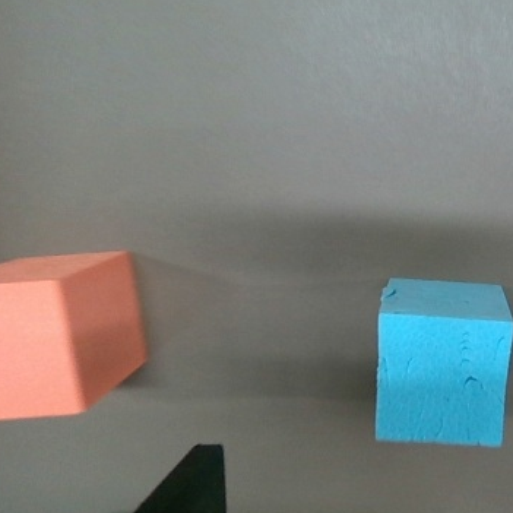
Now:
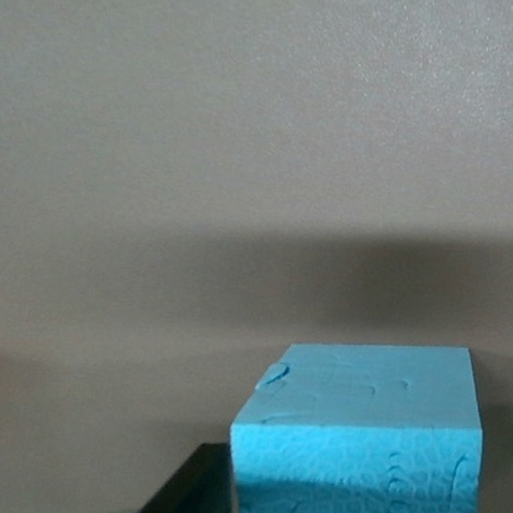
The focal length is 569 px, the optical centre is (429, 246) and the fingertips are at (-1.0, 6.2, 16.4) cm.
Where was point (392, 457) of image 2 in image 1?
[464, 334]
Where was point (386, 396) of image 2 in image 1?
[457, 306]
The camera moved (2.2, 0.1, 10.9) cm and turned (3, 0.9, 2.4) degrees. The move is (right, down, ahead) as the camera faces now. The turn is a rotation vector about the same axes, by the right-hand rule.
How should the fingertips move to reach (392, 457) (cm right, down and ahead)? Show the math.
Match in image 1: (464, 334)
Lens distortion: small
Without the rotation = (464, 334) rotated by (-3, -0.9, -2.4) degrees = (460, 363)
Parallax in y = 363 - 457 = -94 px
Pixels from centre = 363 - 246 = 117 px
Depth = (focal length * move down - pixels from centre * move ahead) / parallax = (569 * 0.1 - 117 * 10.9) / (-94) = (56.9 - 1275.3) / (-94) = -1218.4 / (-94) = 13.0 cm
Right of the camera = (x - centre x) * depth / focal length = (392 - 429) * 13.0 / 569 = -0.8 cm
Down from the camera = (y - centre y) * depth / focal length = (457 - 246) * 13.0 / 569 = 4.8 cm
Offset = (right, down, depth) - fingertips = (-0.8, 4.8, 13.0) - (-1.0, 6.2, 16.4) = (0.2, -1.4, -3.4) cm
Between the fingers? maybe
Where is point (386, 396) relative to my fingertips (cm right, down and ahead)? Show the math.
Match in image 1: (457, 306)
Lens distortion: small
Without the rotation = (457, 306) rotated by (-3, -0.9, -2.4) degrees = (451, 335)
Parallax in x = 451 - 386 = 65 px
Pixels from centre = 451 - 429 = 22 px
Depth = (focal length * move right - pixels from centre * move ahead) / parallax = (569 * 2.2 - 22 * 10.9) / 65 = (1251.8 - 239.8) / 65 = 1012 / 65 = 15.6 cm
Right of the camera = (x - centre x) * depth / focal length = (386 - 429) * 15.6 / 569 = -1.2 cm
Down from the camera = (y - centre y) * depth / focal length = (396 - 246) * 15.6 / 569 = 4.1 cm
Offset = (right, down, depth) - fingertips = (-1.2, 4.1, 15.6) - (-1.0, 6.2, 16.4) = (-0.2, -2.1, -0.8) cm
Between the fingers? no
